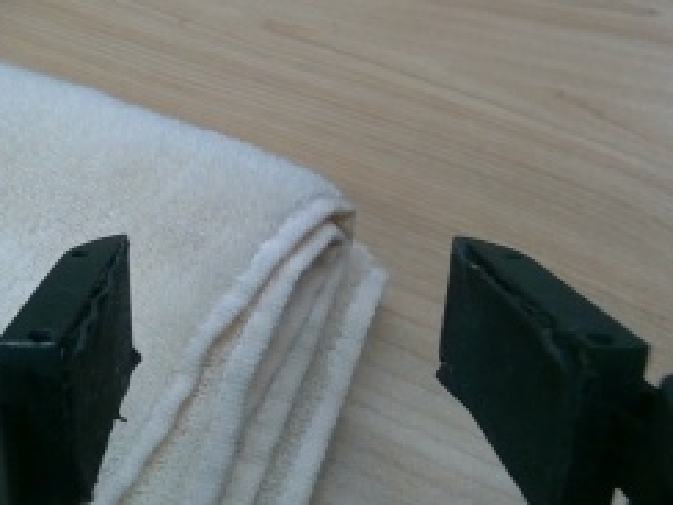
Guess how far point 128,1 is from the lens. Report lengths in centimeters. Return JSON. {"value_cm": 25.6}
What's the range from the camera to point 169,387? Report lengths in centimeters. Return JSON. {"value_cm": 12.1}
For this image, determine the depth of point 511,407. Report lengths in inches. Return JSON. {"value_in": 3.4}
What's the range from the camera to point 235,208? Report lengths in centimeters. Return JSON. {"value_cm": 13.2}
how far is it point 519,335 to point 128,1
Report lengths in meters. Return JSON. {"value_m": 0.242}
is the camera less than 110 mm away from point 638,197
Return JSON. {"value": false}
